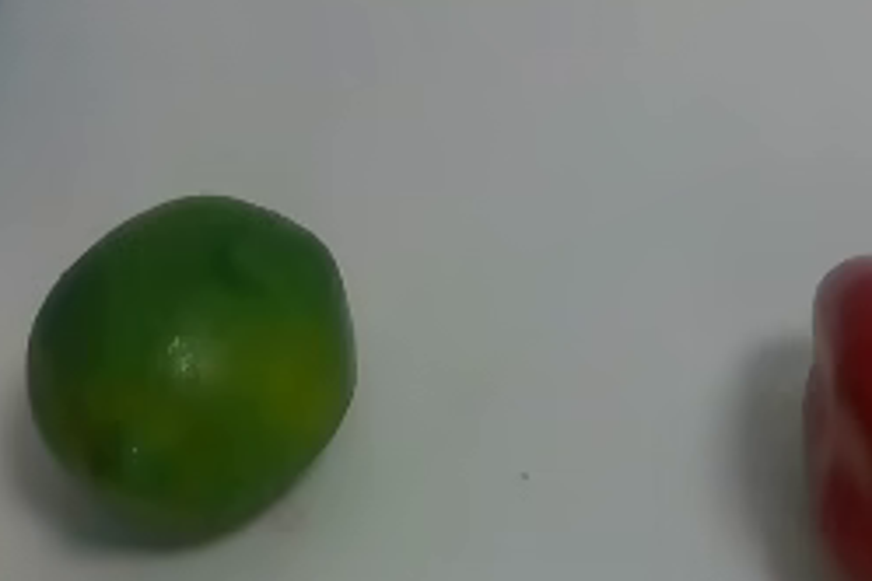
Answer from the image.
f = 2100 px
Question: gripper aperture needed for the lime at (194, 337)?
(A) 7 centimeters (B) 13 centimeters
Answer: A

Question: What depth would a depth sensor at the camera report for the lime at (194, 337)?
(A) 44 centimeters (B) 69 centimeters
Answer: A

